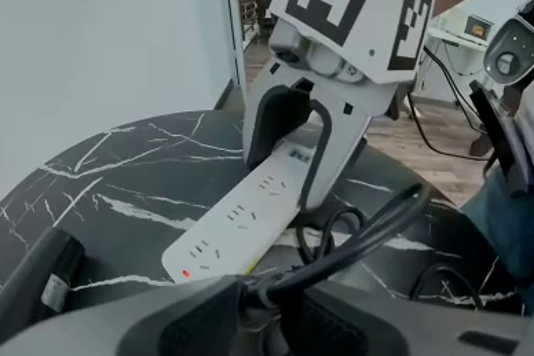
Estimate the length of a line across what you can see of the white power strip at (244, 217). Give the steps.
Physical span ≈ 5.6 cm
Edge pixels: (225, 196), (270, 245)
Span in pixels = √((270 − 225)² + (245 − 196)²) = 67 px
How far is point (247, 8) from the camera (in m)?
2.818
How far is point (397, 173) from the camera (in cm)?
22.2
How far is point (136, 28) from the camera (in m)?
0.629
